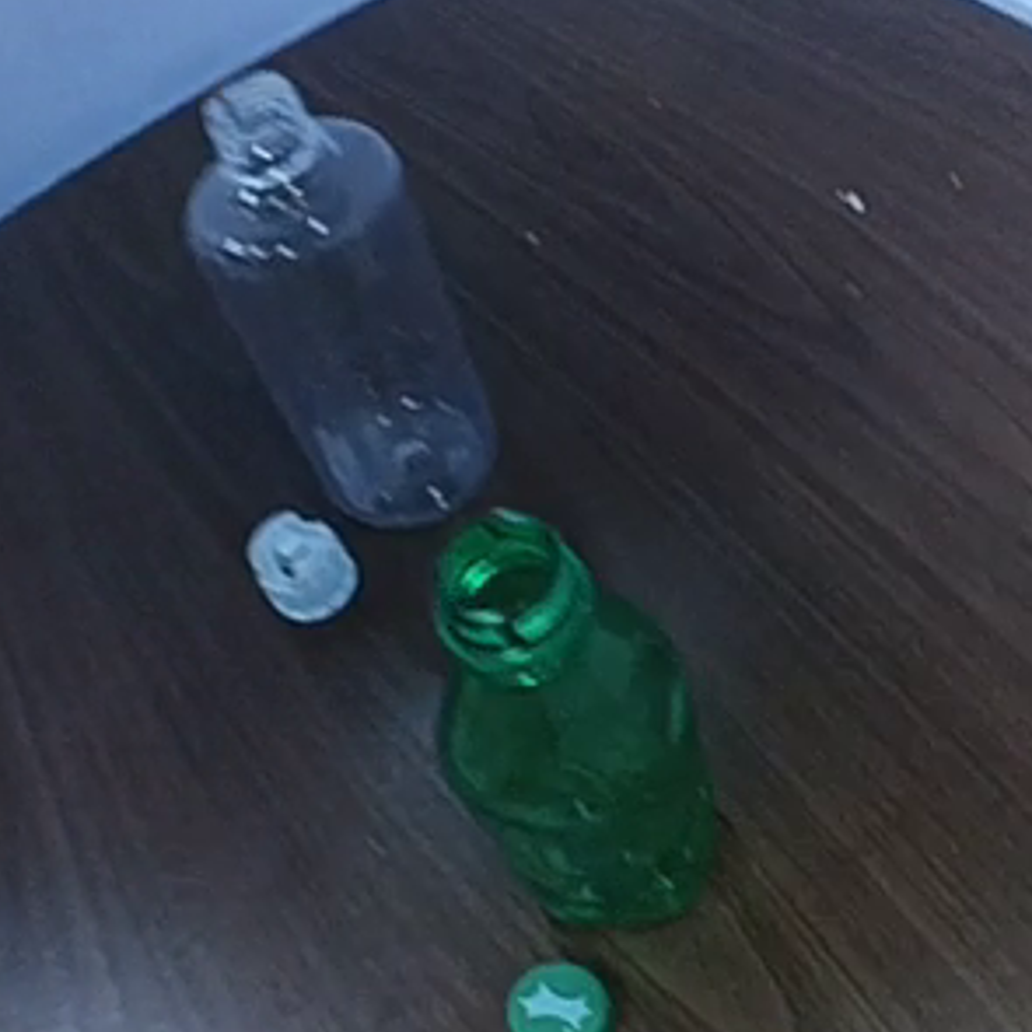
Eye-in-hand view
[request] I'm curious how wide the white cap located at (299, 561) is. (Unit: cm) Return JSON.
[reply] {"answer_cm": 3}
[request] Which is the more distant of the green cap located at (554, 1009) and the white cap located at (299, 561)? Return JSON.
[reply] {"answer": "white cap"}
